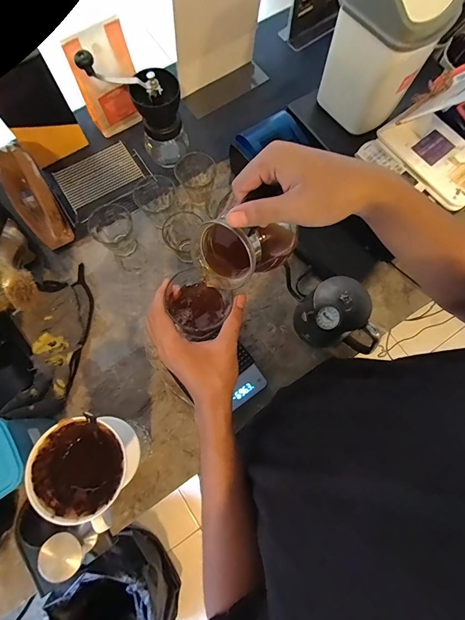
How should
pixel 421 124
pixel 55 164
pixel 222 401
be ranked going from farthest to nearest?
pixel 55 164, pixel 421 124, pixel 222 401

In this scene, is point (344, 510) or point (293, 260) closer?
point (344, 510)

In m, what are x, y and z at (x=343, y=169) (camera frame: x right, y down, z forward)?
(0.092, -0.116, 0.263)

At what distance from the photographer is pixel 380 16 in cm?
43.4

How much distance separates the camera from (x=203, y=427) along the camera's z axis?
1.198 feet

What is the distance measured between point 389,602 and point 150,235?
64.4 cm

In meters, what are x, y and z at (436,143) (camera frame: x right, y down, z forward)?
(0.379, -0.309, 0.589)

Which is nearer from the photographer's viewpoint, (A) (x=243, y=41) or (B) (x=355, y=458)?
(B) (x=355, y=458)

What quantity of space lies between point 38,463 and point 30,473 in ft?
0.04

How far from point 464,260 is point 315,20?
79.5 centimetres

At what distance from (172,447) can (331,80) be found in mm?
702

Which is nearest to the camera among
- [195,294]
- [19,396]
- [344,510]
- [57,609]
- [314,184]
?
[344,510]

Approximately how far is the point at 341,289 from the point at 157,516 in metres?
1.33

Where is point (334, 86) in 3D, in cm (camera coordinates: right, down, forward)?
(18.1, -39.7, 56.4)

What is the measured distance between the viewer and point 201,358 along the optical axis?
0.35 m

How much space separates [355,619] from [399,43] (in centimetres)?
61.7

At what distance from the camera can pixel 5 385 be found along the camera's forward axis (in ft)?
1.98

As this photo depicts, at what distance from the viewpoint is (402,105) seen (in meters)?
0.61

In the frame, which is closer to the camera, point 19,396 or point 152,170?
point 19,396

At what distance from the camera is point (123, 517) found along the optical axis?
517 millimetres

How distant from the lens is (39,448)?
37.9 cm

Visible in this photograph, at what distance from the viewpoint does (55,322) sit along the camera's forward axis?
58.2 cm

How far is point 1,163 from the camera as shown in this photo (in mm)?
566
